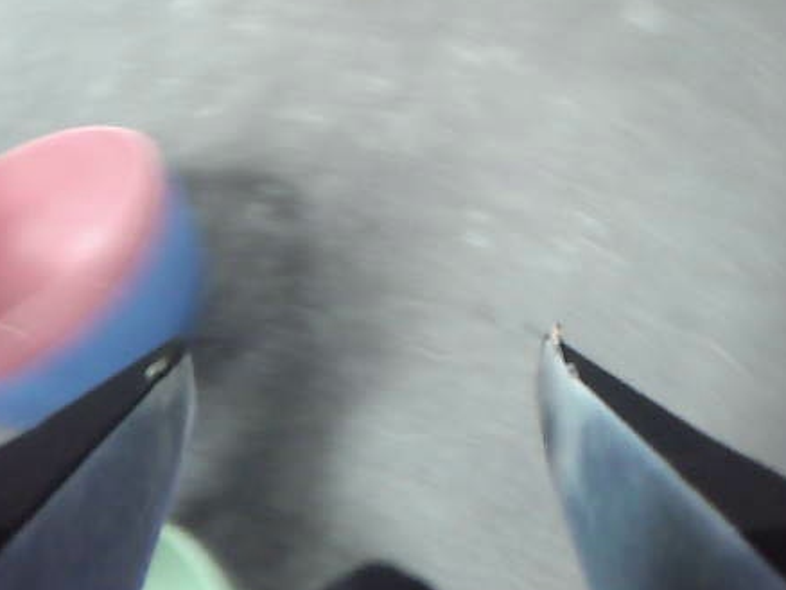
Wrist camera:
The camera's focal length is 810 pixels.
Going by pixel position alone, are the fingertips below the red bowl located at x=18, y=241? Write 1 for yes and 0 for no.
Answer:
1
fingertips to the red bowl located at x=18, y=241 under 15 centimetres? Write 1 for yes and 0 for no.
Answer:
0
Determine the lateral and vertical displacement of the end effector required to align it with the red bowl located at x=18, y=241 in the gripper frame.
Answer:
left: 17.4 centimetres / down: 9.4 centimetres
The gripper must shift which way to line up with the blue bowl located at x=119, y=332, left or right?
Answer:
left
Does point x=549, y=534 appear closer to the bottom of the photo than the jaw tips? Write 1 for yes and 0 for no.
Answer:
1
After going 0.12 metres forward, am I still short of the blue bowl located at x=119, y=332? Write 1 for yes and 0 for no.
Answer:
1
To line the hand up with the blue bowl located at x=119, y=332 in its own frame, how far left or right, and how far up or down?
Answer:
left: 9.8 centimetres / down: 9.3 centimetres
